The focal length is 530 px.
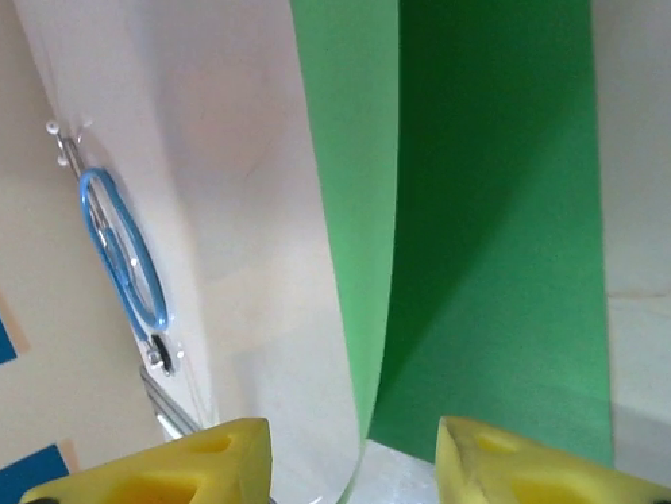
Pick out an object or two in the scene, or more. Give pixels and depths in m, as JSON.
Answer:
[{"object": "paper", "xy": [498, 200], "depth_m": 0.133}]

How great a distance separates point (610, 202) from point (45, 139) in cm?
67.0

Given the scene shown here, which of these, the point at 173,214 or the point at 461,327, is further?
the point at 173,214

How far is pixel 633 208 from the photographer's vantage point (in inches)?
4.15

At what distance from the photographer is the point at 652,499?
0.207ft

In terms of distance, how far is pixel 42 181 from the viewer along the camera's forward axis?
2.083ft

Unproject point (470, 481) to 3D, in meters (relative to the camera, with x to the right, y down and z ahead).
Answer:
(0.018, 0.031, 0.070)

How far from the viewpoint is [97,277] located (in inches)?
26.78

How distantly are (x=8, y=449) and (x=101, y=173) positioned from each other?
1.282 feet

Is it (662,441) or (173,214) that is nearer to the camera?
(662,441)

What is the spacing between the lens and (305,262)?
0.230 meters

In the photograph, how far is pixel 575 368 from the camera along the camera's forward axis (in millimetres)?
131

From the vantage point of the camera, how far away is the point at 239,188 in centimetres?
26.0

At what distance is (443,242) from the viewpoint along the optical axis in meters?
0.154

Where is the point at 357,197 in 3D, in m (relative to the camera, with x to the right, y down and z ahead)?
(0.007, -0.018, 0.182)

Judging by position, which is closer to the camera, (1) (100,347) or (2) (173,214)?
(2) (173,214)

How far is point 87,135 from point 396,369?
1.406 feet
